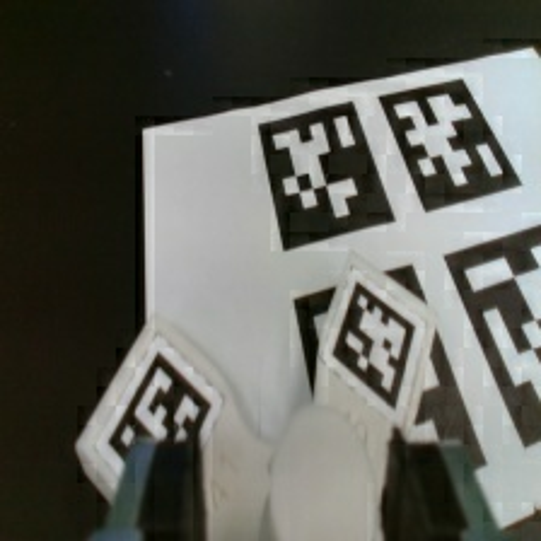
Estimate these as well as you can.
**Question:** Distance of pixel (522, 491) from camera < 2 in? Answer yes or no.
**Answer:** No

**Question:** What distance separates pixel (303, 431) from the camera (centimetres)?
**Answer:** About 7.7 cm

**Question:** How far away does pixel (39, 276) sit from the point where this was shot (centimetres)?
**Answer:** About 14.1 cm

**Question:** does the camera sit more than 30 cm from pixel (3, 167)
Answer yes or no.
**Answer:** No

